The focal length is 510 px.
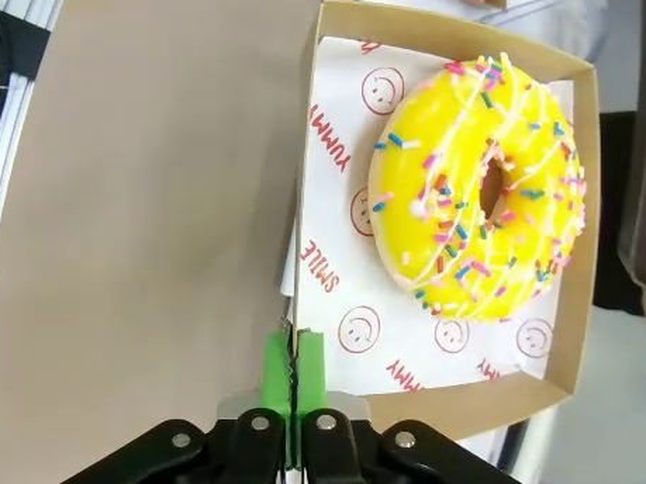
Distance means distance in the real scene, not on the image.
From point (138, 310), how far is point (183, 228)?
82 mm

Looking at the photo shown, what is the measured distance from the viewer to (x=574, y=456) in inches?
82.24

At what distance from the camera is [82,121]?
39.0 cm

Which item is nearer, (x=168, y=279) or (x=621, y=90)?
(x=168, y=279)

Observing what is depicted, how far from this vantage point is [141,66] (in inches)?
16.00

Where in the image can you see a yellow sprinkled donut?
(480,187)

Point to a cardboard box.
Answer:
(338, 59)

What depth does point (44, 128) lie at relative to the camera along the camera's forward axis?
0.376 metres

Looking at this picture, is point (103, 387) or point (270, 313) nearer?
point (103, 387)

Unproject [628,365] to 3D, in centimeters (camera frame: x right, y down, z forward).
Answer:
(154.7, 62.5, 221.0)

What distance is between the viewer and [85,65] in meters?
0.386

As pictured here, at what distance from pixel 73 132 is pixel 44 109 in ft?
0.112

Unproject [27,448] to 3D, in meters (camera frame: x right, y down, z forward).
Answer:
(-0.263, 0.191, 0.382)

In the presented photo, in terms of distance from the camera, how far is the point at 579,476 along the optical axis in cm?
212.8

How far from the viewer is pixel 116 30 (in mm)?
394

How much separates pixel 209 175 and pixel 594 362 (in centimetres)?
221.4

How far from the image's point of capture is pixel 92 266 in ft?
1.317

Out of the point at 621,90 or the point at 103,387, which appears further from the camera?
the point at 621,90

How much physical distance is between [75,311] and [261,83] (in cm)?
26.4
